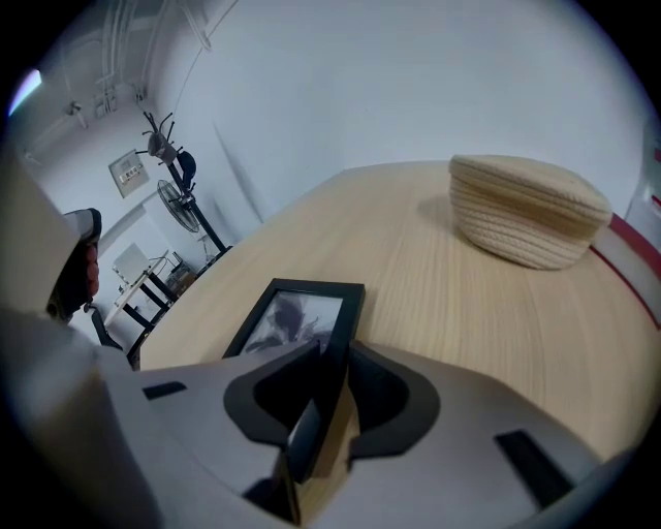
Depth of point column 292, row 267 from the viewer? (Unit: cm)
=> 22.2 cm.
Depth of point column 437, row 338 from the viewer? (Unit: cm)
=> 9.9 cm.
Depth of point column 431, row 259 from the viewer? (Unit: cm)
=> 15.7 cm.
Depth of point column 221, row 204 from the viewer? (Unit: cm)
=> 166.7 cm.
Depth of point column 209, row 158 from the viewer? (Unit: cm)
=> 117.3 cm.
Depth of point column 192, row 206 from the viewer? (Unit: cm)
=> 92.1 cm.
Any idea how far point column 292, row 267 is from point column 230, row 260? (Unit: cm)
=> 19.1 cm.
